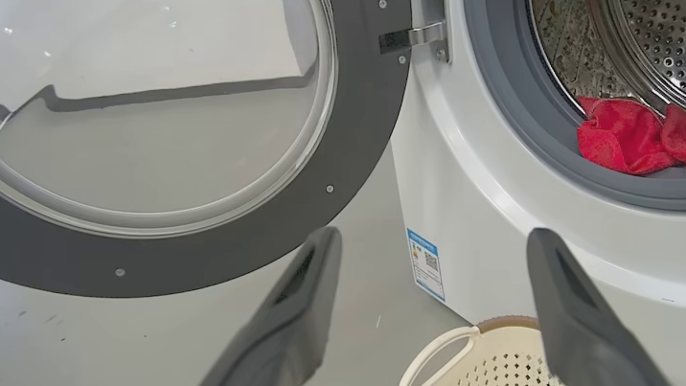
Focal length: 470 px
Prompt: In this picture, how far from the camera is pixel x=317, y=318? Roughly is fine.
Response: Its depth is about 9 cm.

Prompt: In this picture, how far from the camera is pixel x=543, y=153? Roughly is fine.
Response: Its depth is about 42 cm.

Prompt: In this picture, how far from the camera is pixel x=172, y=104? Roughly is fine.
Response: Its depth is about 40 cm.

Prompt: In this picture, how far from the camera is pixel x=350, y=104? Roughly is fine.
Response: Its depth is about 45 cm.

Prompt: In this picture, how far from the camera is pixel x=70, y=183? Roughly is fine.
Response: Its depth is about 39 cm.

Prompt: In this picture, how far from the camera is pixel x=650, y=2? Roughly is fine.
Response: Its depth is about 57 cm.

